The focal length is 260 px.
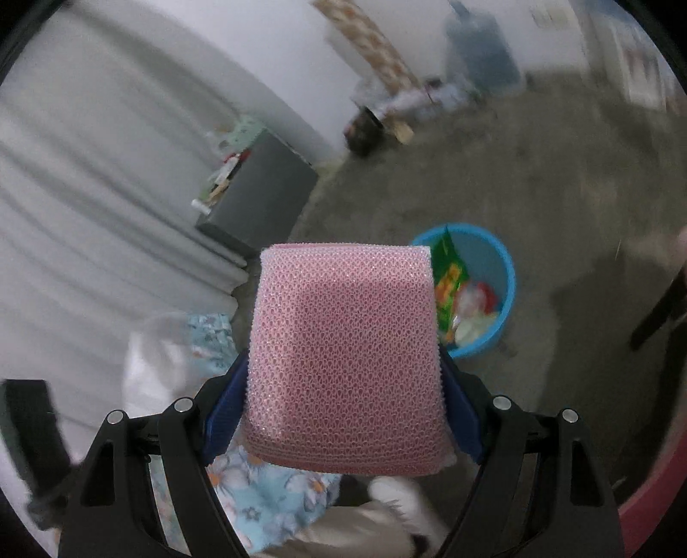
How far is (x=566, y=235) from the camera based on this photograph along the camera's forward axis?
463mm

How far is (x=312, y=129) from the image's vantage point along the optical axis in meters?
1.186

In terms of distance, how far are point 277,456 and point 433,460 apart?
56 mm

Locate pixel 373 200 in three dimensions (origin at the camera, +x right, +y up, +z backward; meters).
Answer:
(0.126, 0.331, -1.009)

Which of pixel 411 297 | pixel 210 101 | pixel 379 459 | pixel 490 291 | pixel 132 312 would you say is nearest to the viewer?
pixel 379 459

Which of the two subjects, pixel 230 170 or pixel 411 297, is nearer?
pixel 411 297

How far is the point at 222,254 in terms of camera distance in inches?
52.71

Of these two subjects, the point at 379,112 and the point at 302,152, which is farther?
the point at 302,152

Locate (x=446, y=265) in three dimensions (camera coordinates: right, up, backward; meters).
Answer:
(0.212, 0.037, -0.502)

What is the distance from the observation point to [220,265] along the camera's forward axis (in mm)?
1304

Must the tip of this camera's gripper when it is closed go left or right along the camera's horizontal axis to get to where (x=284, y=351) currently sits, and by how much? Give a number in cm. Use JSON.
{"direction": "left", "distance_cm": 2.2}

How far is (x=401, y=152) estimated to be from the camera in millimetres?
1030

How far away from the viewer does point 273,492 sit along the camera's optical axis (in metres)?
0.205

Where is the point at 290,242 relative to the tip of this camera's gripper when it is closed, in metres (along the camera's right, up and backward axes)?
(-0.250, 0.238, -1.150)

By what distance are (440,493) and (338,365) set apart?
0.588 meters

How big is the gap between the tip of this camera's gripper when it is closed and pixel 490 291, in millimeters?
462

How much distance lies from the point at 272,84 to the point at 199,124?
0.498m

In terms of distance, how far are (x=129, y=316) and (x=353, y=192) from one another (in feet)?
4.071

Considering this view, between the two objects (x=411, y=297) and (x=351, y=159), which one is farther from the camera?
(x=351, y=159)

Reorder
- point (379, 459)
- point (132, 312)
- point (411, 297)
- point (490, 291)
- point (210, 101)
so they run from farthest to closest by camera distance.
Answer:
point (210, 101), point (132, 312), point (490, 291), point (411, 297), point (379, 459)

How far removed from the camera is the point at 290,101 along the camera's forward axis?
1.071 meters

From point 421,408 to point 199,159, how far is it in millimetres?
1576

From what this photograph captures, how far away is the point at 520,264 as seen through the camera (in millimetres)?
531

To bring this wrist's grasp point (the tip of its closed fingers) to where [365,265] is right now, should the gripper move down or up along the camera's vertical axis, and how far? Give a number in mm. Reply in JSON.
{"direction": "up", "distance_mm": 44}

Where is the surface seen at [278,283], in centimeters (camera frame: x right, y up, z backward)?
(-2.6, 0.0, -10.6)

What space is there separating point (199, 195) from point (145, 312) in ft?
2.264

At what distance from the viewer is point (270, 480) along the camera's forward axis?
0.218 m
